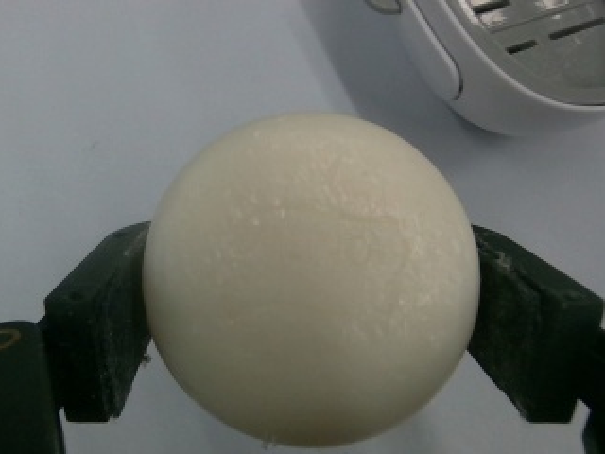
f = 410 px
**Depth estimate for pixel column 592, row 104, please. Report lengths in centimetres. Roughly is fine.**
12 cm

**Distance of pixel column 110, row 190 from the lens? Report lengths in centimetres. Roughly is fine.**
16 cm

**Work out how far pixel column 42, row 156 is from the camera's viewpoint. Report lengths in centimetres. Roughly is fine.**
17 cm

**When you look at this photo, can you tell me which of the two, pixel column 367, row 309 or pixel column 518, row 209, is positioned farther away from the camera that took it?**
Pixel column 518, row 209

**Distance of pixel column 518, row 209 relative to pixel column 72, row 33? Report lengths in centimetres. Roughly is fine.**
20 cm

**When you look at this picture and think about how far things are from the camera, which would you say is nearer, pixel column 72, row 33 or pixel column 218, row 237?**
Pixel column 218, row 237

